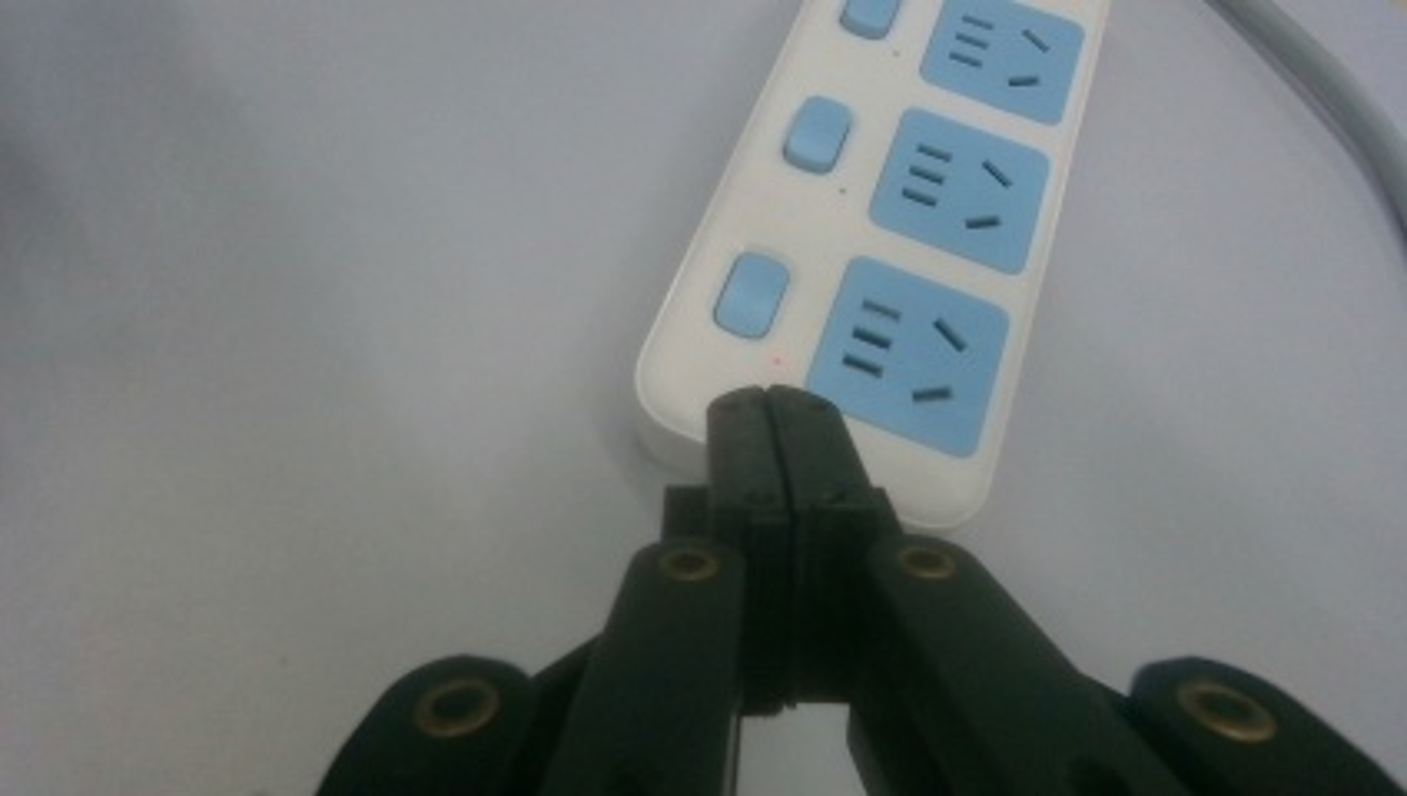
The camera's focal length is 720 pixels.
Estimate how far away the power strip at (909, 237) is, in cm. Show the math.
Physical size ≈ 7.0 cm
Edge pixels: (719, 189), (1043, 272)
Size in pixels = √((1043 − 719)² + (272 − 189)²) = 334 px
Distance from the camera = focal length × physical size / size in pixels = 720 × 7.0 / 334 = 15.1 cm
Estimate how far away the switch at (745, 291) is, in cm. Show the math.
Physical size ≈ 1.2 cm
Edge pixels: (725, 282), (779, 308)
Size in pixels = √((779 − 725)² + (308 − 282)²) = 60 px
Distance from the camera = focal length × physical size / size in pixels = 720 × 1.2 / 60 = 14.4 cm
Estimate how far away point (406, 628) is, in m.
0.146
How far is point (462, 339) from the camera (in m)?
0.169
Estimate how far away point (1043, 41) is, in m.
0.174
